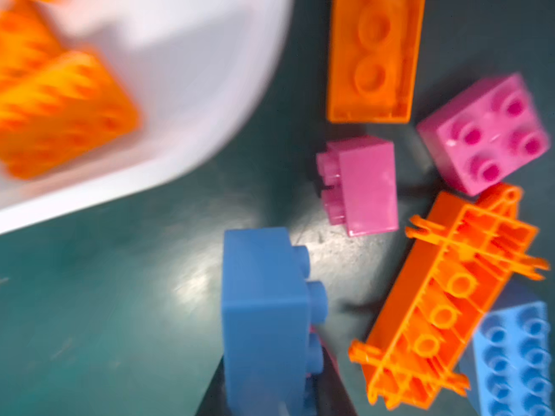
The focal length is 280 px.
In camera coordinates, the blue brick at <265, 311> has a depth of 6.3 cm.
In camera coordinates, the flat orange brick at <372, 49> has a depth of 11.1 cm.
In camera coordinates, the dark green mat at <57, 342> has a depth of 16.7 cm.
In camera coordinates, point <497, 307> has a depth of 13.9 cm.
